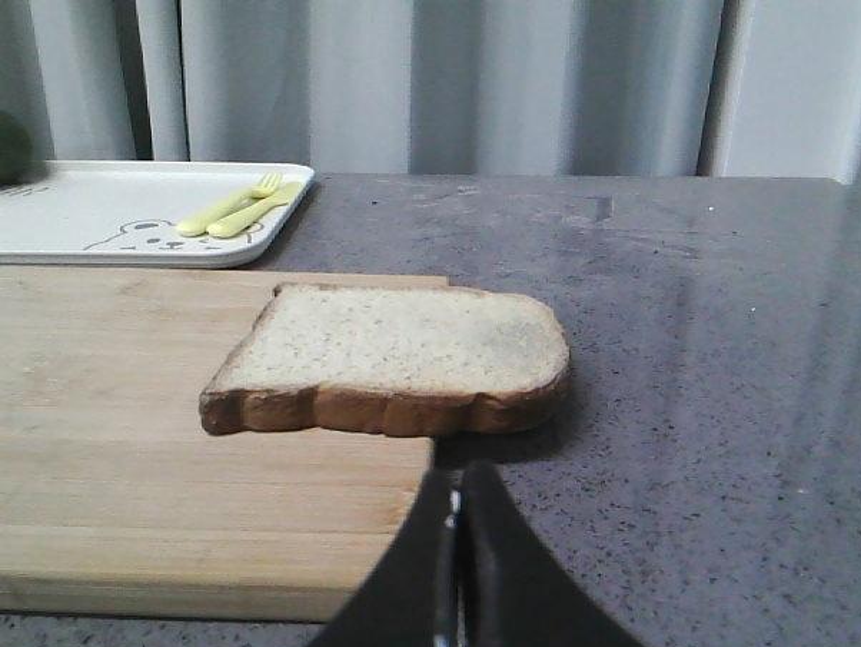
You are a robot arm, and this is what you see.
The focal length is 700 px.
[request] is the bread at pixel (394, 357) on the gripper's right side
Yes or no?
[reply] no
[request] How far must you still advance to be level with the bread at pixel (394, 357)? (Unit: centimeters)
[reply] Estimated 16.5 cm.
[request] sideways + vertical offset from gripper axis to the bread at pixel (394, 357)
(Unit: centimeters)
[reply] You'd move 2.8 cm left and 4.1 cm down.
